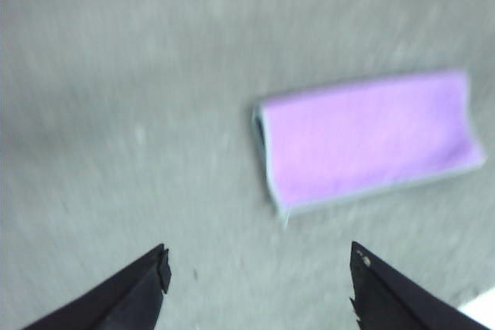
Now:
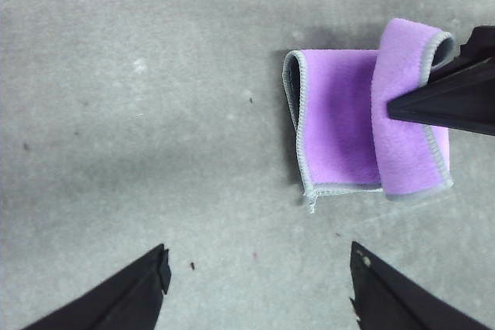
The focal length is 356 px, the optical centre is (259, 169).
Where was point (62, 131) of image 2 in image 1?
[88, 187]
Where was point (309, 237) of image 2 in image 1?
[283, 242]
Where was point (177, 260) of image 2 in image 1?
[183, 271]
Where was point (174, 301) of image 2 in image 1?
[184, 300]
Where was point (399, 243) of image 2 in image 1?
[357, 238]
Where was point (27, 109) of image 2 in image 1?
[60, 174]
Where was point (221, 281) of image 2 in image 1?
[218, 282]
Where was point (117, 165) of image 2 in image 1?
[131, 206]
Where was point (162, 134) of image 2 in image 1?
[162, 178]
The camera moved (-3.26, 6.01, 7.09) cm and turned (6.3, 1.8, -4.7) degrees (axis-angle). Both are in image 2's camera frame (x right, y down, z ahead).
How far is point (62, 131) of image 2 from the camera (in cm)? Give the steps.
In image 1: (88, 187)
Lens distortion: small
Without the rotation = (88, 187) rotated by (-6.3, -1.8, 4.7) degrees = (70, 212)
Disparity in y = 212 - 131 = 81 px
Pixels from centre = 212 - 169 = 43 px
Depth = (focal length × move down - pixels from centre × move ahead) / disparity = (356 × 6.01 - 43 × 7.09) / 81 = (2139.56 - 304.87) / 81 = 1834.69 / 81 = 22.7 cm
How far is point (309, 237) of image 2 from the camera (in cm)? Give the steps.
In image 1: (283, 242)
Lens distortion: small
Without the rotation = (283, 242) rotated by (-6.3, -1.8, 4.7) degrees = (264, 285)
Disparity in y = 285 - 237 = 48 px
Pixels from centre = 285 - 169 = 116 px
Depth = (focal length × move down - pixels from centre × move ahead) / disparity = (356 × 6.01 - 116 × 7.09) / 48 = (2139.56 - 822.44) / 48 = 1317.12 / 48 = 27.4 cm
